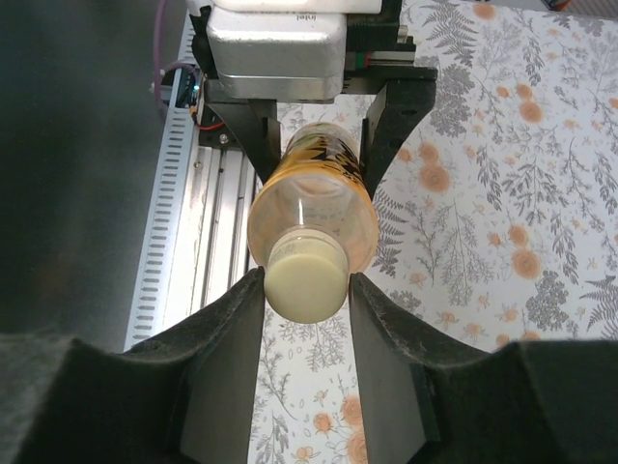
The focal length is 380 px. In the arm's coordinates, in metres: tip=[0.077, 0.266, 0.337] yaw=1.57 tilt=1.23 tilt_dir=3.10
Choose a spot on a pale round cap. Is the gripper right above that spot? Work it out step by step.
Pale round cap: pixel (305, 282)
Going straight down, the gripper lands at: (306, 279)
Gap right in the image ≈ -0.002 m
Gap up in the image ≈ -0.005 m
Image right, in the arm's axes = (cos(yaw), sin(yaw)) = (cos(1.57), sin(1.57)) = (0.001, 1.000)
Image up, in the arm's axes = (-sin(yaw), cos(yaw)) = (-1.000, 0.001)
Move = gap right × image right + gap up × image up = -0.002 × (0.001, 1.000) + (-0.005) × (-1.000, 0.001) = (0.005, -0.002) m
New position = tip + move = (0.077, 0.266) + (0.005, -0.002) = (0.082, 0.264) m
Distance to move = √(0.005² + (-0.002)²) = 0.005 m
Lined up (within 0.02 m)? 0.005 < 0.02, so yes
